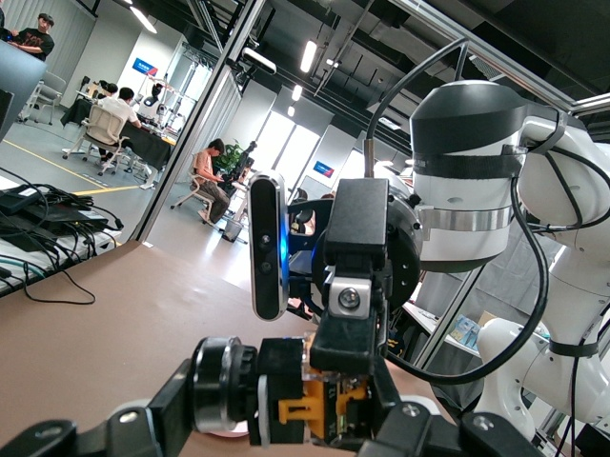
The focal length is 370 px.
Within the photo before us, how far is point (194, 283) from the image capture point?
1272mm

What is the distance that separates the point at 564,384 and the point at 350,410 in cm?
75.1

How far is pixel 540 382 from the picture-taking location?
71.4 centimetres

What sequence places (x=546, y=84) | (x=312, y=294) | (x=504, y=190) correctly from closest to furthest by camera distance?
(x=312, y=294)
(x=504, y=190)
(x=546, y=84)

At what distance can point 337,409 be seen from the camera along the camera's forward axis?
12.6 centimetres

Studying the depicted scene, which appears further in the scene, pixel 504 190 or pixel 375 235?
pixel 504 190

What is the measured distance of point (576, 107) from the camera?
1260mm

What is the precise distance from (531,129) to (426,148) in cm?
15.9

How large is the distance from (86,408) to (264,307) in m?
0.53

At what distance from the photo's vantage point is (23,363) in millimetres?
586

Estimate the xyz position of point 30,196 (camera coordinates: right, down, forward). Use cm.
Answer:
(-77.1, -10.0, 101.8)

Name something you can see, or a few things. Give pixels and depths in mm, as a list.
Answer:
- switch (287, 400): 127 mm

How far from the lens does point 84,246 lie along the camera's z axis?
42.48 inches

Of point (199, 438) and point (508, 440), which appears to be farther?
point (199, 438)

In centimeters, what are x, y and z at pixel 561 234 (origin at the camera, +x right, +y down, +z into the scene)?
(38.7, 0.3, 55.8)

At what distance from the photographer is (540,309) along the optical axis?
1.014 ft

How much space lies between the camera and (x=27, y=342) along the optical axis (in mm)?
635

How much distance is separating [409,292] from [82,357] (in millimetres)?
661
